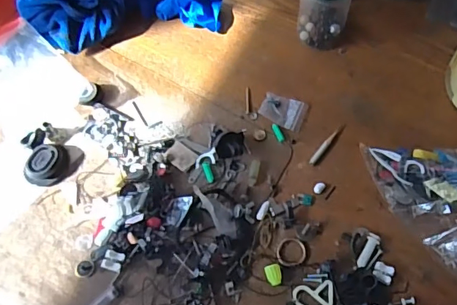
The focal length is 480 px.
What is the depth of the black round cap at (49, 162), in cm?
53.6
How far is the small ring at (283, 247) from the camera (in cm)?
51.6
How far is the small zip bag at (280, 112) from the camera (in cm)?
59.6
